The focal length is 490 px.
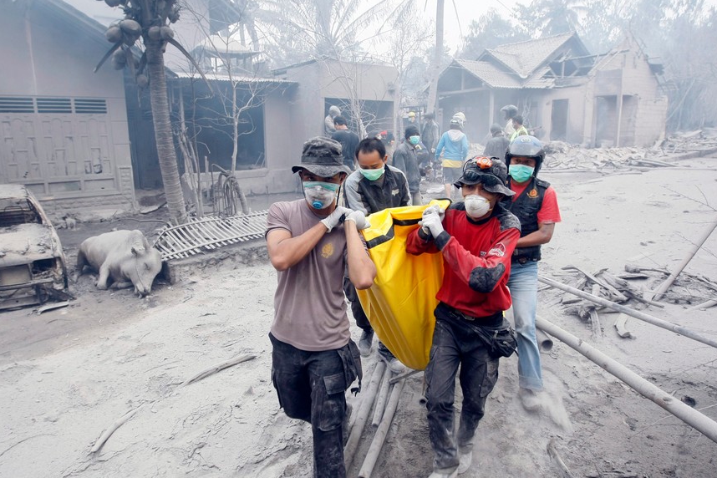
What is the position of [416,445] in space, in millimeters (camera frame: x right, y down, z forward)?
(362, 1295, 3063)

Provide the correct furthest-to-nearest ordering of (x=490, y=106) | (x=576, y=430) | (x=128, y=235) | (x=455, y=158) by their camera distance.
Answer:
(x=490, y=106) → (x=455, y=158) → (x=128, y=235) → (x=576, y=430)

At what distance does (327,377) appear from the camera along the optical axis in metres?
2.50

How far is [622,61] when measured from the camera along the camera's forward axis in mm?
22376

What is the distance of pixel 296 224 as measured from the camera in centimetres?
256

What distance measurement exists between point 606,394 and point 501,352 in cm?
137

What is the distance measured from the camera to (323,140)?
2.55 m

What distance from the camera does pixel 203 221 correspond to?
26.0 feet

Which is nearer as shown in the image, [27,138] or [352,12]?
[27,138]

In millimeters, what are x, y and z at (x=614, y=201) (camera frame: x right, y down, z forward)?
(5619, -817, 10846)

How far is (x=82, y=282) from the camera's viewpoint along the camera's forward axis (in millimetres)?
7210

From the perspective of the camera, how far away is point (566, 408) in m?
3.40

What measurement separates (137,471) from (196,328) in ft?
7.40

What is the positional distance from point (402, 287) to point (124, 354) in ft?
10.8

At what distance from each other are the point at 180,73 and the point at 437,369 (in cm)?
1140

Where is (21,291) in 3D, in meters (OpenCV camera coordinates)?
(-4.22, 0.65, 5.98)

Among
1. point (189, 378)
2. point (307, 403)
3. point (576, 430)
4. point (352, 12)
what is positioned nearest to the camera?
point (307, 403)

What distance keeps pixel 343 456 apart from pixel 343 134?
537cm

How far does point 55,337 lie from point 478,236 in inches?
198

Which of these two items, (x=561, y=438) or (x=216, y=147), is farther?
(x=216, y=147)

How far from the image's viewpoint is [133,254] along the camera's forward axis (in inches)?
261

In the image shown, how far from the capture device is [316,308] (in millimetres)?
2514

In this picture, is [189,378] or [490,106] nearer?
[189,378]
